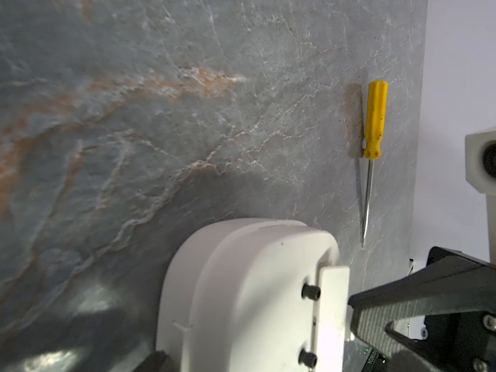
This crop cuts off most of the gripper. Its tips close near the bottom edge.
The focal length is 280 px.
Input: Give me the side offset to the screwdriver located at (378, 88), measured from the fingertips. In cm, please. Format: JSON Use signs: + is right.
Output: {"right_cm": 9.3}
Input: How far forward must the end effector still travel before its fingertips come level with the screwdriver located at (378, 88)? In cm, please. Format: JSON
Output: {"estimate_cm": 21.4}
